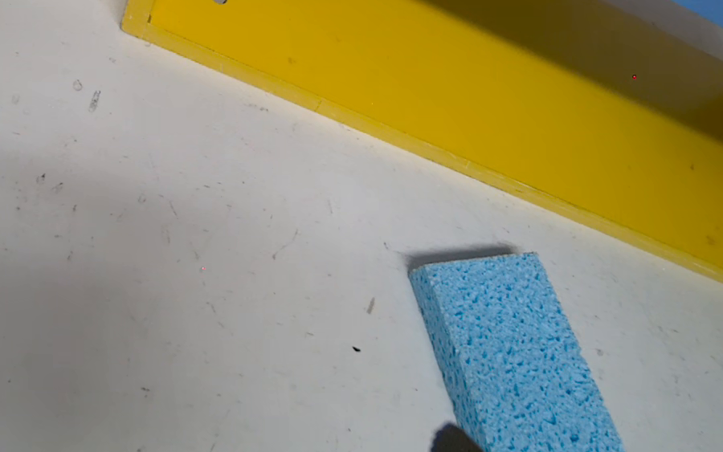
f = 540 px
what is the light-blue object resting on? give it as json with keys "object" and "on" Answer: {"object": "light-blue object", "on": "scuffed white surface"}
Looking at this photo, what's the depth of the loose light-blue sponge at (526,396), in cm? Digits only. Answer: 29
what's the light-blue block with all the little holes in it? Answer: it's a sponge.
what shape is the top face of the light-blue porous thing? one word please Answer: rectangular
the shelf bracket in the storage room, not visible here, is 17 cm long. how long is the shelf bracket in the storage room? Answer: the shelf bracket is 17 cm long.
